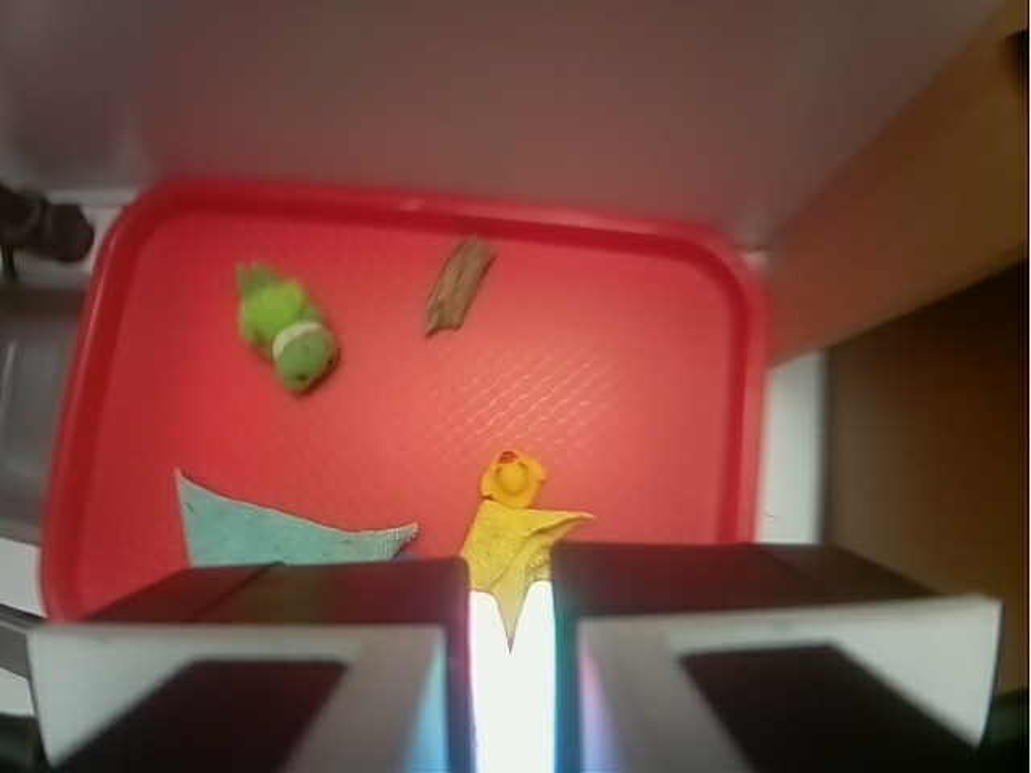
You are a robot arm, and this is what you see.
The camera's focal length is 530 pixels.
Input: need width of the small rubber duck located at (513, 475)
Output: 0.030 m.
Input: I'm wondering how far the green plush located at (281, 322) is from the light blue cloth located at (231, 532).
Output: 0.123 m.
